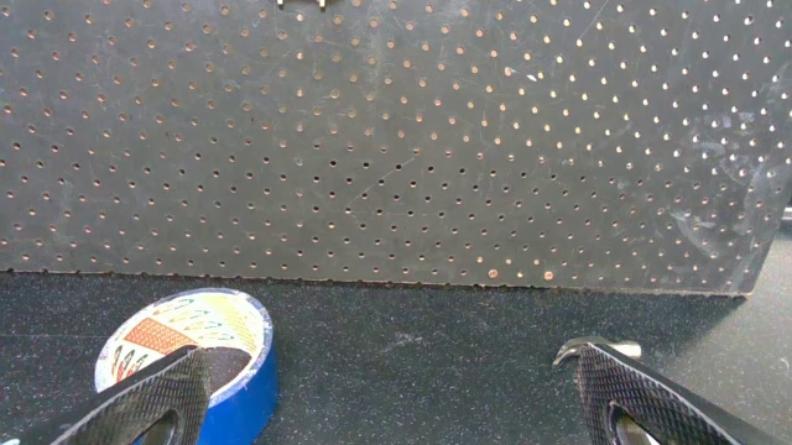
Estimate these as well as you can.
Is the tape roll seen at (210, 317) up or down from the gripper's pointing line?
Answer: It's down in the gripper's frame.
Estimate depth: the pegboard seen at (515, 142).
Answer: Maybe 31.8 cm.
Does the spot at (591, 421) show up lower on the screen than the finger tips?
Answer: Yes.
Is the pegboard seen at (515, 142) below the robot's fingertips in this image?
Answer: No.
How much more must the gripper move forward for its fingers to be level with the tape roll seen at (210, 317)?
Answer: I'd say 13.1 cm.
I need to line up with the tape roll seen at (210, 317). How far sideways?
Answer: I'd say 12.4 cm left.
